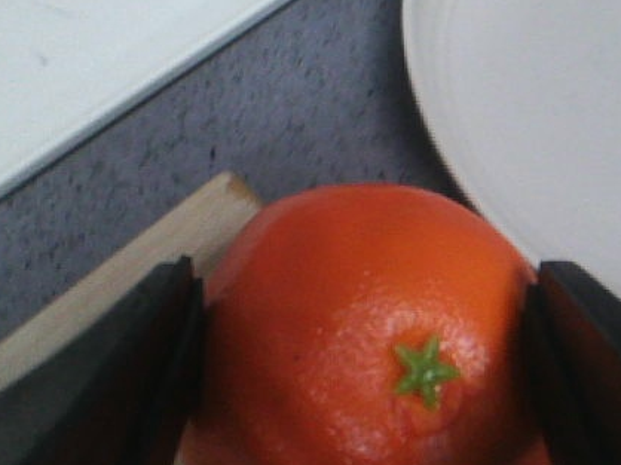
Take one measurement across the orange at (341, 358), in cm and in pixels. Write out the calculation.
Physical size ≈ 4.8 cm
Opposite edges: (204, 358), (517, 358)
Size in the image = 517 - 204 = 313 px
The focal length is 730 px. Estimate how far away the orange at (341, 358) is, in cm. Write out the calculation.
Depth = focal length · physical size / size in the image = 730 · 4.8 / 313 = 11.2 cm
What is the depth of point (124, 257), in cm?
18.6
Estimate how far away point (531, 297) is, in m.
0.11
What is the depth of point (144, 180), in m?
0.21
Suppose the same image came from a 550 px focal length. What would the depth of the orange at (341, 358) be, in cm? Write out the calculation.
Depth = focal length · physical size / size in the image = 550 · 4.8 / 313 = 8.4 cm
